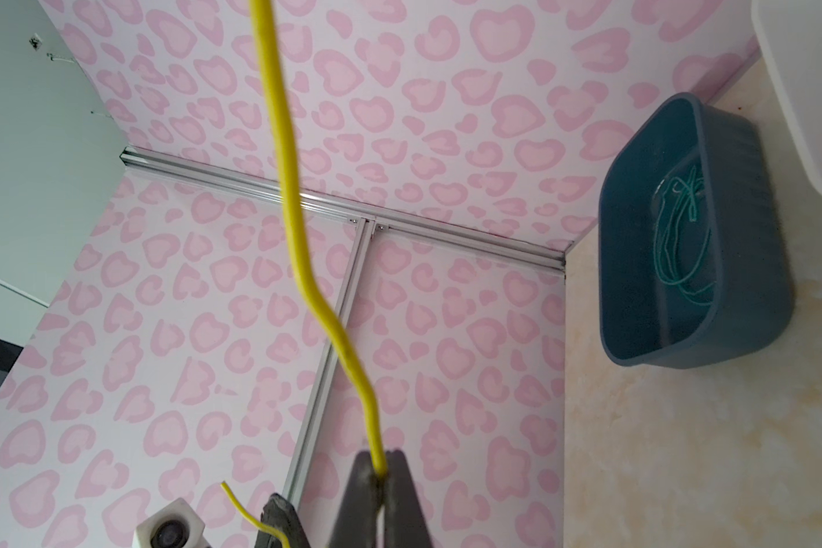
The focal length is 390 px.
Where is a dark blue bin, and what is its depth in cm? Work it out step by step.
Position in the image: (660, 331)
Edge pixels: (599, 232), (778, 228)
Size in pixels = sqrt((778 - 599)^2 + (232 - 228)^2) = 179 px
Actual size ≈ 17.3 cm
Distance = focal length * actual size / size in pixels = 390 * 17.3 / 179 = 37.7 cm
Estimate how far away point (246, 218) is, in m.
0.835
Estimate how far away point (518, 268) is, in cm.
80.4
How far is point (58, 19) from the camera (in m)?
0.631
